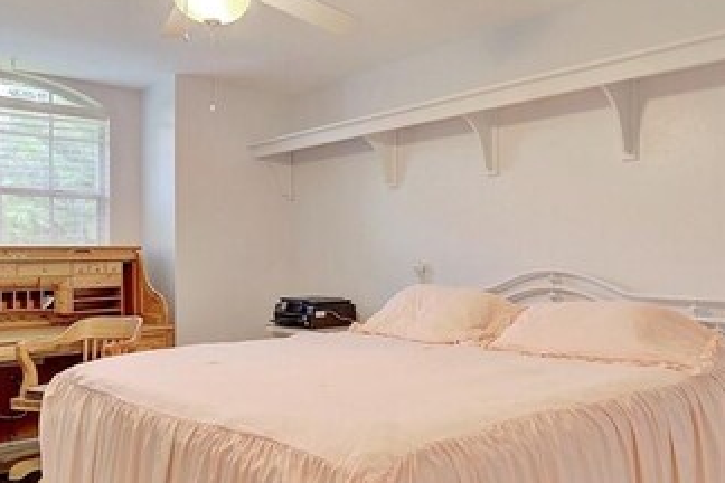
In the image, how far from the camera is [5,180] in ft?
14.7

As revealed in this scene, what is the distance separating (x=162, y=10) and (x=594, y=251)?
2405mm

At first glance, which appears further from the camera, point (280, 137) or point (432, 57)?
point (280, 137)

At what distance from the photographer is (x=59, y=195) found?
4684 mm

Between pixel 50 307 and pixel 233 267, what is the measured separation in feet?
3.88

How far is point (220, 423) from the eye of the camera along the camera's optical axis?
5.62 ft

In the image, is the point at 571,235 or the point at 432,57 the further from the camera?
the point at 432,57

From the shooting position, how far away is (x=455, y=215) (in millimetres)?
3860

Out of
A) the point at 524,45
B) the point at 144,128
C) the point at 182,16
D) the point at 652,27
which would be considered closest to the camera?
the point at 182,16

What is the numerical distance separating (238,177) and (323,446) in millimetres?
3597

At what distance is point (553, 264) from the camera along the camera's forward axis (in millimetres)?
3321

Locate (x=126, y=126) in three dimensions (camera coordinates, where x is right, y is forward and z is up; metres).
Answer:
(-1.70, 4.98, 0.84)

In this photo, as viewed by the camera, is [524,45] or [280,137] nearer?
[524,45]

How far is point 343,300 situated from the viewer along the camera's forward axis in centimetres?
437

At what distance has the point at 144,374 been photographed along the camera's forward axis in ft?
7.47

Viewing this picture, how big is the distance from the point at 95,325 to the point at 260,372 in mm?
1952

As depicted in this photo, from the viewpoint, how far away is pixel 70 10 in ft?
10.9

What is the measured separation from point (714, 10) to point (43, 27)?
325 cm

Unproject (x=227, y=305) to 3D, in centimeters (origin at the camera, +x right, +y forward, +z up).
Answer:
(-95, 477, -45)

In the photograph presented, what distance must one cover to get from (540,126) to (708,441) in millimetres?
1809

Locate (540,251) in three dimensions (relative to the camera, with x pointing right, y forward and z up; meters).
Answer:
(0.93, 3.39, -0.05)

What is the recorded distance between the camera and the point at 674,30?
2.81 metres

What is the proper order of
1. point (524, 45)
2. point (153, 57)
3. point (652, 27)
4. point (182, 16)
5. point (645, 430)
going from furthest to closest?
1. point (153, 57)
2. point (524, 45)
3. point (652, 27)
4. point (182, 16)
5. point (645, 430)
